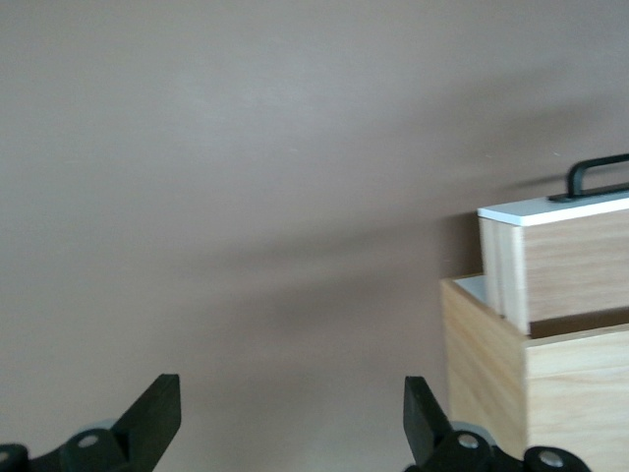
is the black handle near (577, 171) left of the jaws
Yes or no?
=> no
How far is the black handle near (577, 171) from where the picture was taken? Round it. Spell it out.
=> thirty-seven centimetres
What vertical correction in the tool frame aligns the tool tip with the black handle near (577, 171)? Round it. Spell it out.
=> up by eleven centimetres
